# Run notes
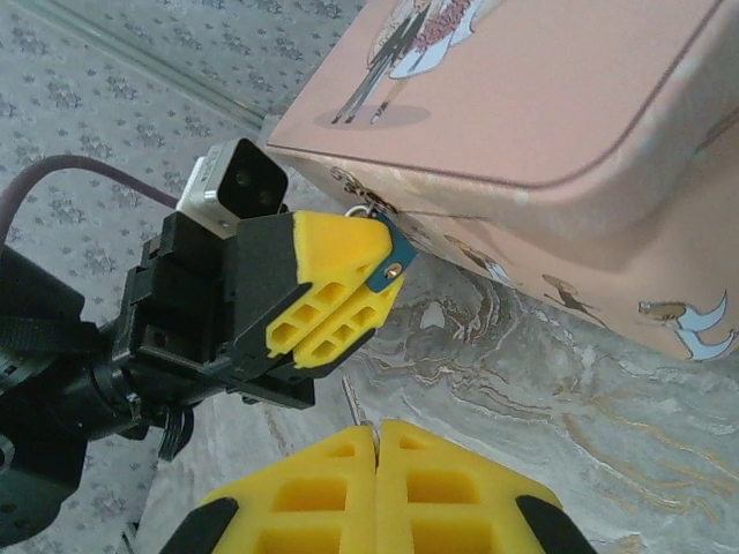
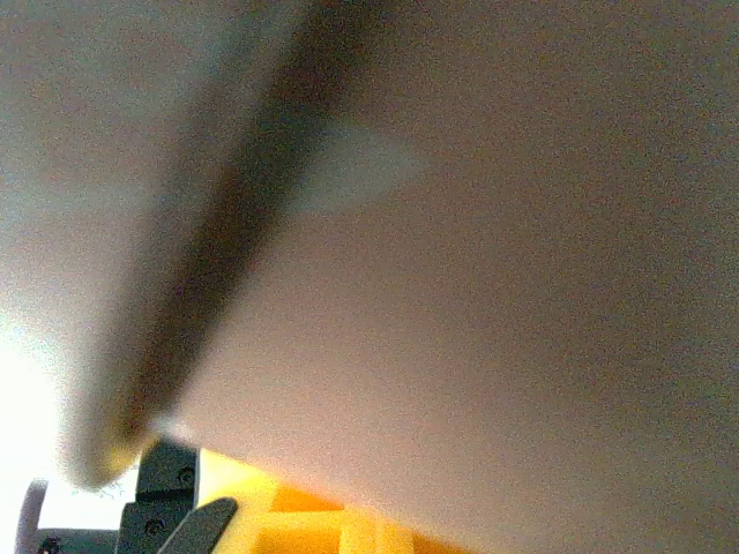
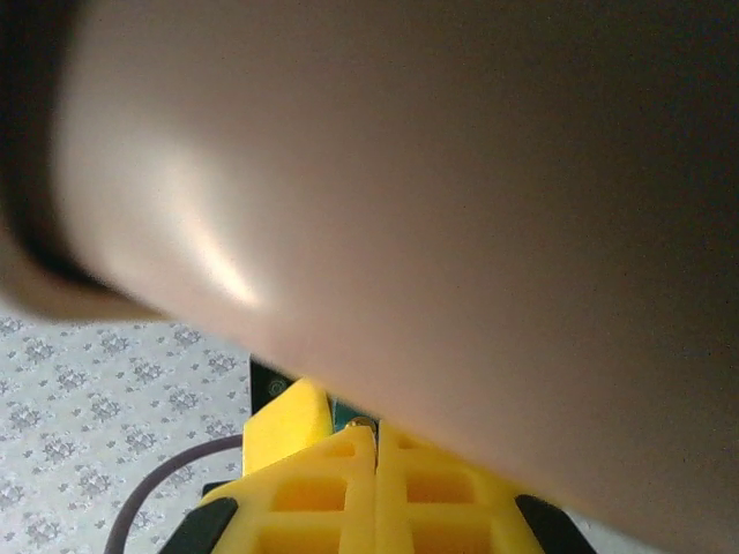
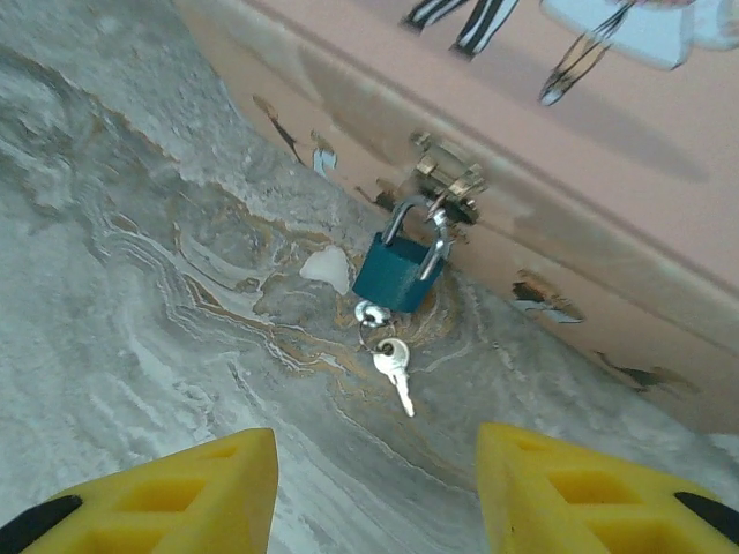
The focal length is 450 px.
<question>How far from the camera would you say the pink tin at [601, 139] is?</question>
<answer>The depth is 9.8cm.</answer>
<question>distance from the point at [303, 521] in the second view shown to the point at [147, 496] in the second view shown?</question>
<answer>That's roughly 12.7cm.</answer>
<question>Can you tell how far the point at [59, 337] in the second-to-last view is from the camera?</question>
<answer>81.9cm from the camera.</answer>
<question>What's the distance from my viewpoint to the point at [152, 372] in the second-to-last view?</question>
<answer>About 79.4cm from the camera.</answer>
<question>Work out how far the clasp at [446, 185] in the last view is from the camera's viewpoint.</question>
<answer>Looks like 12.1cm.</answer>
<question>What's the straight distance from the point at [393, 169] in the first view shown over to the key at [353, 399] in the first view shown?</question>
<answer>~22.2cm</answer>
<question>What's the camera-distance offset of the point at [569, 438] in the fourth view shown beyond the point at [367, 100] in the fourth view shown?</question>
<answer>Roughly 4.8cm.</answer>
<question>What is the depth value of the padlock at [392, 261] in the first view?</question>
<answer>It's roughly 17.8cm from the lens.</answer>
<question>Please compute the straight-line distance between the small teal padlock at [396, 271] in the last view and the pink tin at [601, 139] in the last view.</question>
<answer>Around 7.2cm.</answer>
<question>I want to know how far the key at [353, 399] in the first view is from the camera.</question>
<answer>32.0cm.</answer>
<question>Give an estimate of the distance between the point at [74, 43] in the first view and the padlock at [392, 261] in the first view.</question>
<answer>It's about 81.9cm.</answer>
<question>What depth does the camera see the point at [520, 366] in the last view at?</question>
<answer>Maybe 16.8cm.</answer>
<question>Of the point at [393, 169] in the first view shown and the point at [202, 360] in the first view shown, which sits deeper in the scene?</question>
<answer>I'd go with the point at [202, 360] in the first view shown.</answer>
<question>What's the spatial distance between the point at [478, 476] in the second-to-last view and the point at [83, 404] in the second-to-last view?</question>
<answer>Just about 88.2cm.</answer>
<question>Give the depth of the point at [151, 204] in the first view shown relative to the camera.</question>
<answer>It's 76.1cm away.</answer>
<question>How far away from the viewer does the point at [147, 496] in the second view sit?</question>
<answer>Close to 15.6cm.</answer>
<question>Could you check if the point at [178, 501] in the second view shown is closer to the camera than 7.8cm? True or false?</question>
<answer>false</answer>
